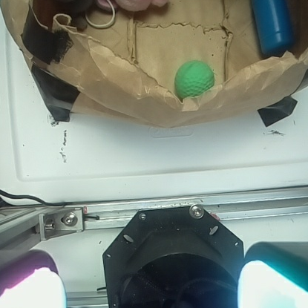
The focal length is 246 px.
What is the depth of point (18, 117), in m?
0.294
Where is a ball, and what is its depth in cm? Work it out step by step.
Position in the image: (194, 78)
Edges: (174, 82), (213, 75)
Size in the image = √((213 - 174)² + (82 - 75)²) = 40 px
Real size ≈ 4.3 cm
Depth = focal length × real size / size in the image = 246 × 4.3 / 40 = 26.4 cm
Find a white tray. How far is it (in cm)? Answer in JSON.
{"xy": [176, 161], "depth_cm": 28.5}
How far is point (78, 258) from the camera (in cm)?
29.9
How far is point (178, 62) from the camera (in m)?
0.278
